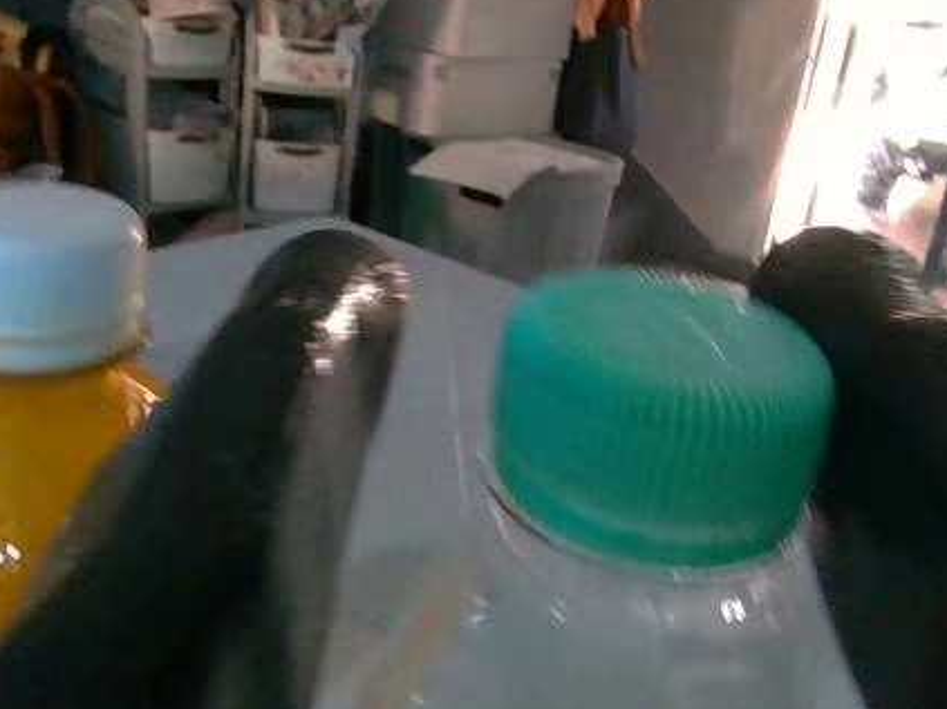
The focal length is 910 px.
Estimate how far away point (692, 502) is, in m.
0.076
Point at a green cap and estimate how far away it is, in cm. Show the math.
Position in the image: (661, 401)
Endpoints: (498, 391), (822, 447)
Size in the image = √((822 − 498)² + (447 − 391)²) = 329 px
True size ≈ 3.0 cm
Depth = focal length × true size ÷ size in the image = 910 × 3.0 ÷ 329 = 8.3 cm
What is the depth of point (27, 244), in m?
0.125
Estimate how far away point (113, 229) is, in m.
0.134
